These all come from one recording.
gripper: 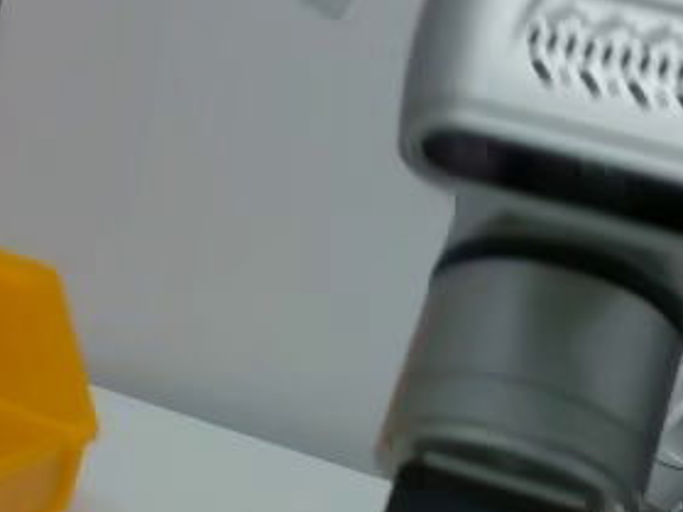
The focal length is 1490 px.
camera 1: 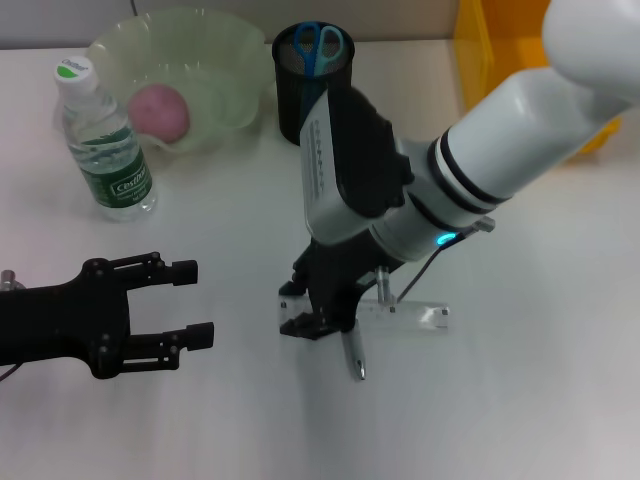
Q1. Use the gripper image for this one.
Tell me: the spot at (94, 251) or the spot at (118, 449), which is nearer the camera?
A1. the spot at (118, 449)

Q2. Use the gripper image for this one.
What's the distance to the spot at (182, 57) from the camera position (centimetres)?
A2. 90.3 cm

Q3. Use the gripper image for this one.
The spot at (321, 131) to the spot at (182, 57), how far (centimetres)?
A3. 9.7 cm

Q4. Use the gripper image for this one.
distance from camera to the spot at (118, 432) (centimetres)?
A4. 81.7 cm

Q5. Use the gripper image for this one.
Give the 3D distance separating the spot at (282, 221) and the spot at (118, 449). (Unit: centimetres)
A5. 18.7 cm

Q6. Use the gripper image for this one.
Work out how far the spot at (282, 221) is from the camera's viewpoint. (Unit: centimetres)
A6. 90.0 cm

